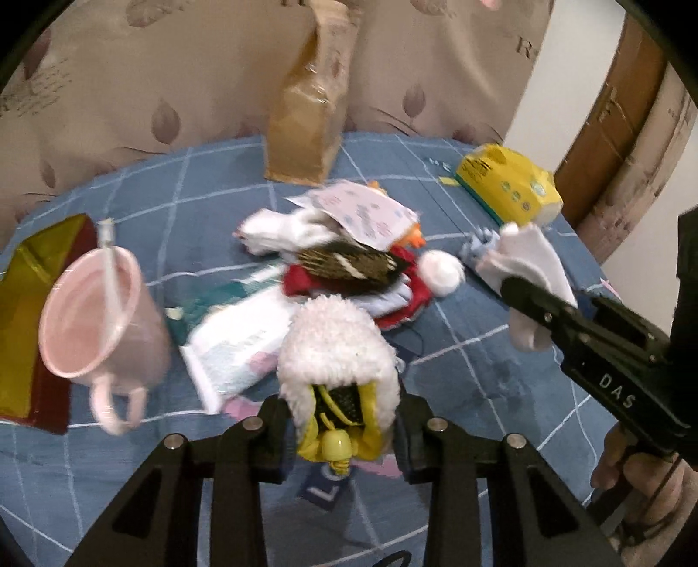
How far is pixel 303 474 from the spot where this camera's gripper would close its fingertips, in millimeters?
84

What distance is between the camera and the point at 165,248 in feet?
0.751

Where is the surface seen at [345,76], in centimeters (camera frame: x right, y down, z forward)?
(0.2, -32.3, 28.7)

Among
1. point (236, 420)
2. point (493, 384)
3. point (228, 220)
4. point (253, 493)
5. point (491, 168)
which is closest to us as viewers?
point (253, 493)

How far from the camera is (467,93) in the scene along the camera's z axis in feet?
1.241

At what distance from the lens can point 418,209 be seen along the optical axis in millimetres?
316

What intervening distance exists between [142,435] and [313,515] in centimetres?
13.5

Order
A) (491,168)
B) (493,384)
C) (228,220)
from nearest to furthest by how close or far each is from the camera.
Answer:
(493,384) < (228,220) < (491,168)

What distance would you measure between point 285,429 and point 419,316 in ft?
0.575

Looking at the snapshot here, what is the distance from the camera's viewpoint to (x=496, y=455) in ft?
0.208

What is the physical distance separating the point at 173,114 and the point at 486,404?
560 millimetres

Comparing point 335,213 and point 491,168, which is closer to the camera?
point 335,213

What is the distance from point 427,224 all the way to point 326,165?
0.479 ft

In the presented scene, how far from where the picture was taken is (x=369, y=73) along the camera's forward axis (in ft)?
1.088

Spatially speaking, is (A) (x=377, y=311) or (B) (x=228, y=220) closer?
(A) (x=377, y=311)

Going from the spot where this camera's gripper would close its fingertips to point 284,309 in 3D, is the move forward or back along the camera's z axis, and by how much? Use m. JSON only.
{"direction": "forward", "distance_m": 0.046}

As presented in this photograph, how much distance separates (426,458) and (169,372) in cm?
18.8

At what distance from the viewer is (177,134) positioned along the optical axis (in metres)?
0.321

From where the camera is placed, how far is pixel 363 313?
0.113 m

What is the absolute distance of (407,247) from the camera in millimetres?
272

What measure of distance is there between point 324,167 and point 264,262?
154 millimetres

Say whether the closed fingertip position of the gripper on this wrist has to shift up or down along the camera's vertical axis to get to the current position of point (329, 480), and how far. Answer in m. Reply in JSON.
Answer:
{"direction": "down", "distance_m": 0.083}

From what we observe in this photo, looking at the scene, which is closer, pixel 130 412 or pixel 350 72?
pixel 130 412

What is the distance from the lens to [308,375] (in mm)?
85

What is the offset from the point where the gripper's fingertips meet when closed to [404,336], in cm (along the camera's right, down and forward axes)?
(5.0, -0.5, 8.6)

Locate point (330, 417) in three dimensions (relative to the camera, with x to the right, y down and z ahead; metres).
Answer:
(-0.005, 0.045, 0.097)

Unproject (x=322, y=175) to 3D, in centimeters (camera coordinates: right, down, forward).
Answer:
(-2.7, -15.4, 30.4)
